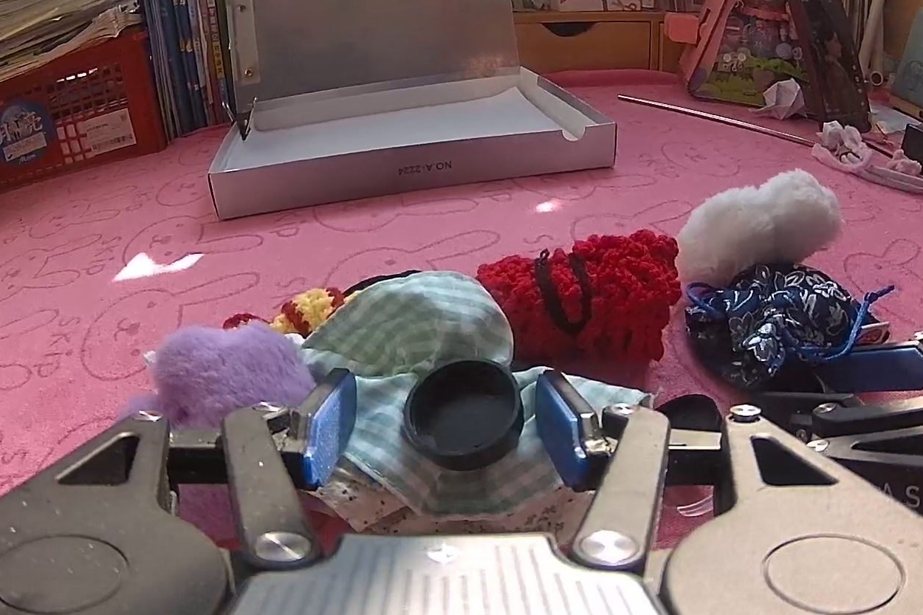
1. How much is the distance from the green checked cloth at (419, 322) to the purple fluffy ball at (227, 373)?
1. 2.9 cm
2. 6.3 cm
2
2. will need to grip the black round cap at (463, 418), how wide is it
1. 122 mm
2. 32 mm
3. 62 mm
2
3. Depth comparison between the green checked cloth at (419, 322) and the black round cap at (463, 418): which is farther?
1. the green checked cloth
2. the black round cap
1
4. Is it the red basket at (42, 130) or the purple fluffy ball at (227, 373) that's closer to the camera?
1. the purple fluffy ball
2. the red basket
1
